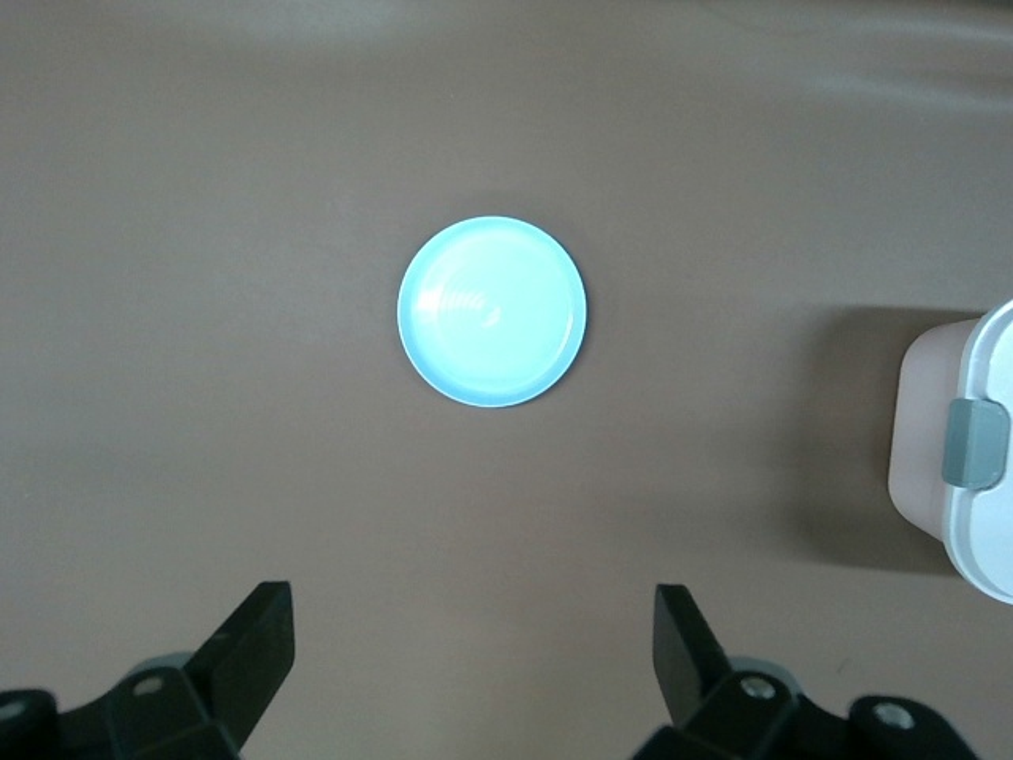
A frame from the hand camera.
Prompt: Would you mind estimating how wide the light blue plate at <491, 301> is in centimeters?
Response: approx. 18.5 centimeters

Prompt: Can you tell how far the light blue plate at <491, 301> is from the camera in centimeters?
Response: approx. 61.2 centimeters

